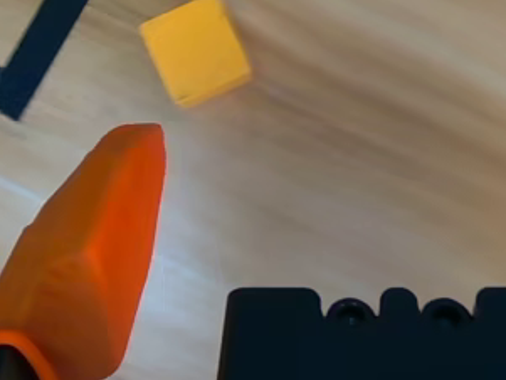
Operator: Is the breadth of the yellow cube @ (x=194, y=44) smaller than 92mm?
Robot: yes
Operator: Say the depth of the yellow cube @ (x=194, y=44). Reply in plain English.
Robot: The yellow cube @ (x=194, y=44) is at a depth of 0.300m.
